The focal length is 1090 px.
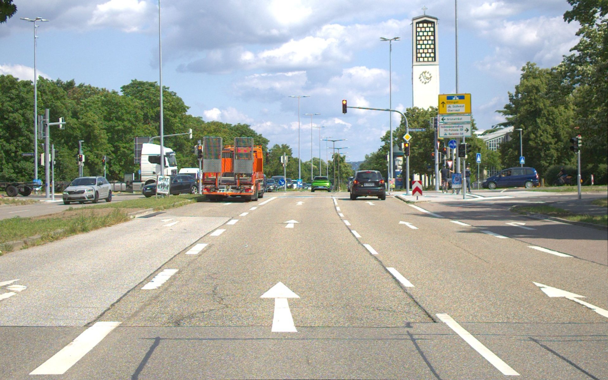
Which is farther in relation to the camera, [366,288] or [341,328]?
[366,288]

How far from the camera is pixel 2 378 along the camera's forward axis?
7.97m

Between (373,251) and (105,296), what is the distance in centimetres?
886

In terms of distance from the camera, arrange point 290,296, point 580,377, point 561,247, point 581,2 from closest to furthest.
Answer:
point 580,377 → point 290,296 → point 561,247 → point 581,2

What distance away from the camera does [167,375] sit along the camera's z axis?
818 cm

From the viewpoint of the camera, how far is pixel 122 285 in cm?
1485

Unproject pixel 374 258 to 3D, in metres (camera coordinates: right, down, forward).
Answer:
(1.33, 1.32, 19.92)

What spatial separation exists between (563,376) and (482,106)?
56.5 meters

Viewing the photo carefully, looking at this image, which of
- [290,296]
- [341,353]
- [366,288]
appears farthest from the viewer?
[366,288]

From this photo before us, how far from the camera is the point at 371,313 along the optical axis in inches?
473

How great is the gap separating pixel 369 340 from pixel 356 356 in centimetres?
101

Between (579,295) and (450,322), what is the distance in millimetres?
3418

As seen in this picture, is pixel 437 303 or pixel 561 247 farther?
pixel 561 247

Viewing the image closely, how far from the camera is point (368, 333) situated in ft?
34.4

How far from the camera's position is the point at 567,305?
12980 mm

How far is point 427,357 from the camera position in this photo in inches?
360

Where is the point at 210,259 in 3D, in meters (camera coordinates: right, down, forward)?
(-1.63, 1.30, 19.23)

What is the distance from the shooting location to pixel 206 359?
29.4 feet

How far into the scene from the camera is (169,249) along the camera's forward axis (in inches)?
853

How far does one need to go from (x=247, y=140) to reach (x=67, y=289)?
38.7m

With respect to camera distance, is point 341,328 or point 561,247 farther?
point 561,247

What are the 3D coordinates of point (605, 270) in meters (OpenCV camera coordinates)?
(5.04, 1.39, 18.02)

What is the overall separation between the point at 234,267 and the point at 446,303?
542 cm
